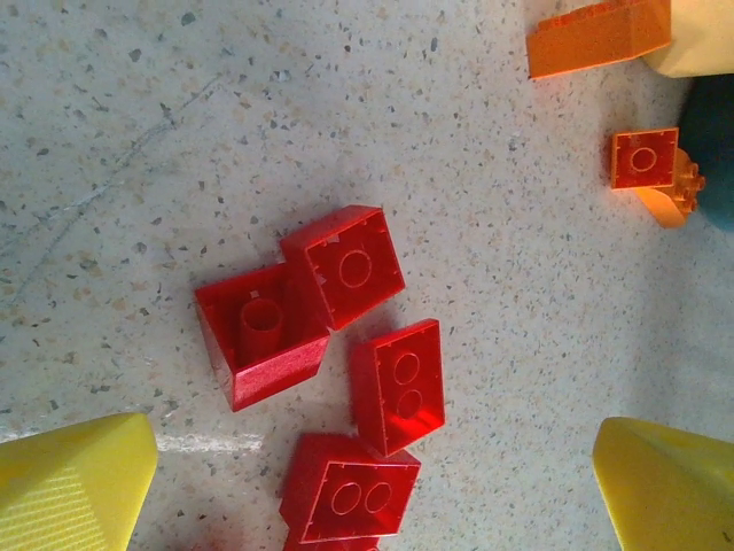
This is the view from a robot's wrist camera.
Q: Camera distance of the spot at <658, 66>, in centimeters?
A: Looks like 25.2 cm.
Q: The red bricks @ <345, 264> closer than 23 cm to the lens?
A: Yes.
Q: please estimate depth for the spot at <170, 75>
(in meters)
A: About 0.128 m from the camera.
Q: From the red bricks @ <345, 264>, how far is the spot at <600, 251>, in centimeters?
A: They're about 19.9 cm apart.
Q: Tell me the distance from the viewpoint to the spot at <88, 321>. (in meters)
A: Around 0.127 m.
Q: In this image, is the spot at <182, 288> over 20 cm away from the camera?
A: No.
